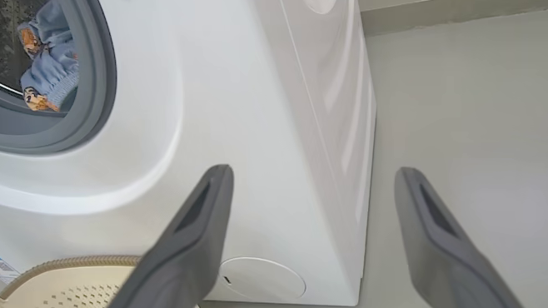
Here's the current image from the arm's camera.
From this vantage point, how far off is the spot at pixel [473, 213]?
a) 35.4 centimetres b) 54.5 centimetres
b
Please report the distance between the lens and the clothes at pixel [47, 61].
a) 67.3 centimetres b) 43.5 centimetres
b
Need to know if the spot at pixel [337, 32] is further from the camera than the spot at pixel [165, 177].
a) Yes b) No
a
